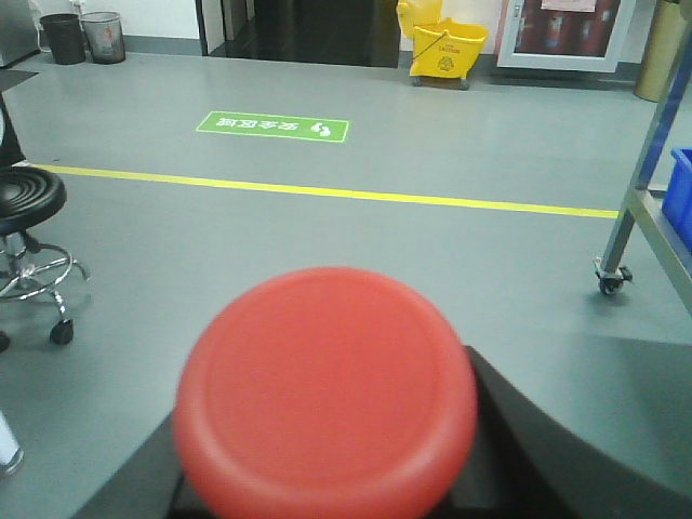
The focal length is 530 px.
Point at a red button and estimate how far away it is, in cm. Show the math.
Pixel: (325, 406)
Endpoints: (178, 393), (475, 393)
Span in pixels = 475 - 178 = 297 px
True span ≈ 4.4 cm
Depth = focal length · true span / span in pixels = 530 · 4.4 / 297 = 7.9 cm
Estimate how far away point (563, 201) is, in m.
2.230
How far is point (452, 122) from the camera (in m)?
2.898
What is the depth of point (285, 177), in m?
2.372
